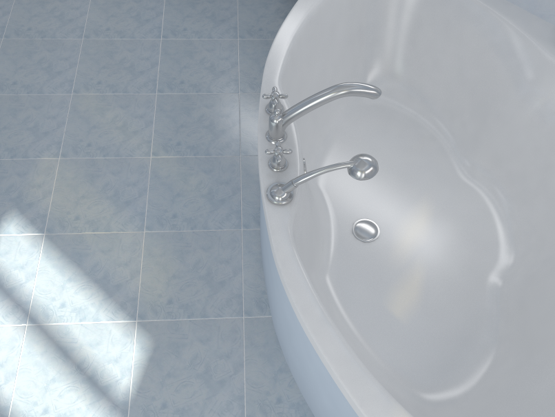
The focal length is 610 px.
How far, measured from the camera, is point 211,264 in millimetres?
2039

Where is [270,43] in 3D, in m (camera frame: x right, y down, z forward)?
(-0.03, -0.72, 2.69)

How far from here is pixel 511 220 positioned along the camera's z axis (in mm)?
2126

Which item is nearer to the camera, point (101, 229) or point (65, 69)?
point (101, 229)

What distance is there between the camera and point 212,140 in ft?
7.73

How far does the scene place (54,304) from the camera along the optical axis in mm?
1937

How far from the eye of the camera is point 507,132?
2.15 m

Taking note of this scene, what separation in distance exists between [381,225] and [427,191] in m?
0.24

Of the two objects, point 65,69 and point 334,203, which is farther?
point 65,69

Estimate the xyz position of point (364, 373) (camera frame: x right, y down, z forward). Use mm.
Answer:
(198, 375, 1373)

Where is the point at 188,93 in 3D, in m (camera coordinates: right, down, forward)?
(-0.36, -0.47, 2.50)

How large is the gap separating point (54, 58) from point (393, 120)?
1429 mm

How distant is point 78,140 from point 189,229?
1.97ft

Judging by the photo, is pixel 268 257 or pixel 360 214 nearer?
pixel 268 257

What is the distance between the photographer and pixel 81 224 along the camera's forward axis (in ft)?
6.94

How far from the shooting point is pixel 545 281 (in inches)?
71.5

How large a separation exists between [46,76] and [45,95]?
0.11 meters

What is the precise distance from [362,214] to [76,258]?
3.22ft

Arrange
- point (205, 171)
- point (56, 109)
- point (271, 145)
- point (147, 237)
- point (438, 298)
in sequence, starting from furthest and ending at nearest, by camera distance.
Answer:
1. point (56, 109)
2. point (205, 171)
3. point (147, 237)
4. point (438, 298)
5. point (271, 145)

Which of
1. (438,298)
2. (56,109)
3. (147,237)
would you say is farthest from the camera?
(56,109)

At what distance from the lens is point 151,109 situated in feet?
7.99

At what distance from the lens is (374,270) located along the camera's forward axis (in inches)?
79.4

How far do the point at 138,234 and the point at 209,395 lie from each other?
2.04 ft
